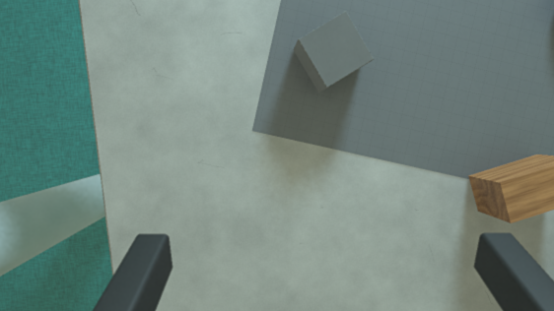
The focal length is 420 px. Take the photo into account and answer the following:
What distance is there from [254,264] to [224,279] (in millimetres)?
31

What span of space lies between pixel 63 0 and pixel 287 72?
37.33 inches

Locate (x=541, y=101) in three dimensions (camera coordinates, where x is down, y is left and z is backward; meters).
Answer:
(-0.051, -0.253, -0.398)

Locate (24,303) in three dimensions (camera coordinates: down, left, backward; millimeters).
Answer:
(388, 660, -1129)

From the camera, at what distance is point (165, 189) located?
38.7 cm

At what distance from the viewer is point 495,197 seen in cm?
36.1

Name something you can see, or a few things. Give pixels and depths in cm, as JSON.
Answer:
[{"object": "block", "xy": [528, 187], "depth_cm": 34.7}]

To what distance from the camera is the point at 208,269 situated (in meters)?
0.393

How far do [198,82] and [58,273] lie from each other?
3.196 feet

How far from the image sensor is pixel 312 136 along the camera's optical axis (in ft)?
1.278

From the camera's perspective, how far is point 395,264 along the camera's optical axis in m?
0.401

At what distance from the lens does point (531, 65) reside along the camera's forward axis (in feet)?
1.296

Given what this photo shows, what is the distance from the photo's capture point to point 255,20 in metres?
0.381

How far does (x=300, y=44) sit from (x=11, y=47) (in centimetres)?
103.3

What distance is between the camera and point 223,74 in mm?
383
